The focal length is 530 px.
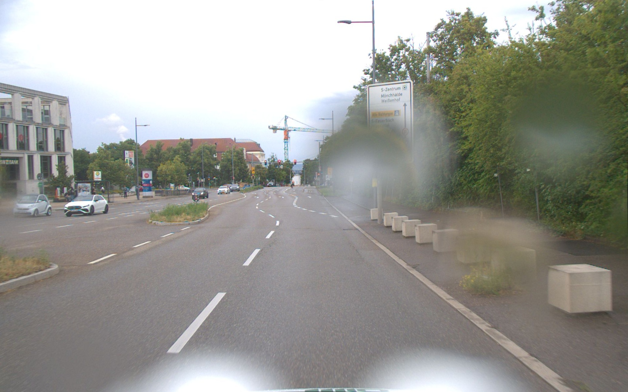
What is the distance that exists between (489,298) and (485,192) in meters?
14.8

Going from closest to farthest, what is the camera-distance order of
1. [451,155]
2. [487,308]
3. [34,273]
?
[487,308] → [34,273] → [451,155]

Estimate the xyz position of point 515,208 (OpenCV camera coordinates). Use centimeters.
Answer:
(643, 48, 1725)

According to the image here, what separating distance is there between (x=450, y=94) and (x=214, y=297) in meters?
19.2

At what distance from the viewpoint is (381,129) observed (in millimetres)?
21714

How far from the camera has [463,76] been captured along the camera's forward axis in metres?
22.3

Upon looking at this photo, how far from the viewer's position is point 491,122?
59.4 feet

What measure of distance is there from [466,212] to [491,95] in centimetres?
661

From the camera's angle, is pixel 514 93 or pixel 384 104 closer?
pixel 514 93

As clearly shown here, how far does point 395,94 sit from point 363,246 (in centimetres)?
892

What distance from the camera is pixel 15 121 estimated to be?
72.5 meters

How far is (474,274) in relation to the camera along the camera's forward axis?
7.91 metres

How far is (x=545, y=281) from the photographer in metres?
7.13

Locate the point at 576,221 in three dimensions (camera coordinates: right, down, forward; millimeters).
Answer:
(6825, 730, 14019)

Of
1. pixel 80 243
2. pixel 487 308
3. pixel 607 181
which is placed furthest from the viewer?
pixel 80 243

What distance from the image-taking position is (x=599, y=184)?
12.5 m

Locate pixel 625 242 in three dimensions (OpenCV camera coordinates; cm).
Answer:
(666, 104, 1149)

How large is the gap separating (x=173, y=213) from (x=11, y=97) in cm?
6101

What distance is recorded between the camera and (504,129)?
1702cm

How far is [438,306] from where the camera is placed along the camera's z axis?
6.94m

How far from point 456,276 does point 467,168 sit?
14.0m

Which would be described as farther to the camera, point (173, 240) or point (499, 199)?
point (499, 199)

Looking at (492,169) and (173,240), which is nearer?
(173,240)
